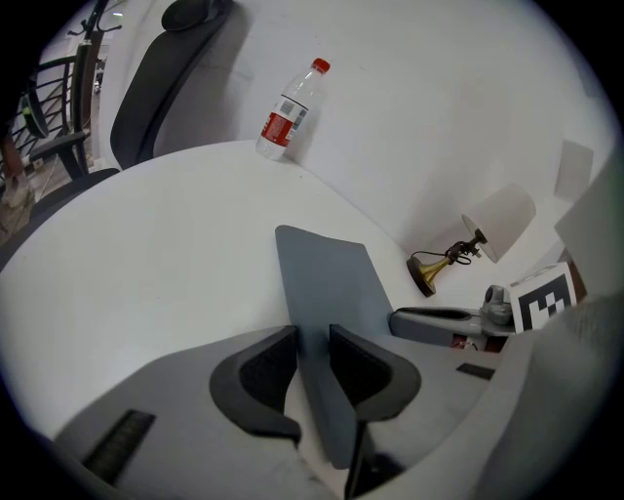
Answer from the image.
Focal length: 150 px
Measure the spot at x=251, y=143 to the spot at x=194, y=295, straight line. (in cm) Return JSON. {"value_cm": 36.8}
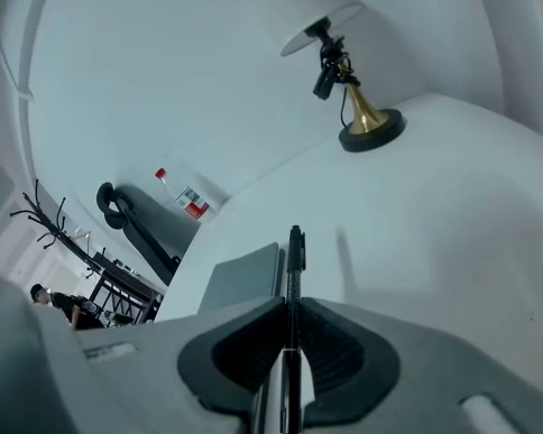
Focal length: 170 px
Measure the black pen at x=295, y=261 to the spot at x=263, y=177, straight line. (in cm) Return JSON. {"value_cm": 41.7}
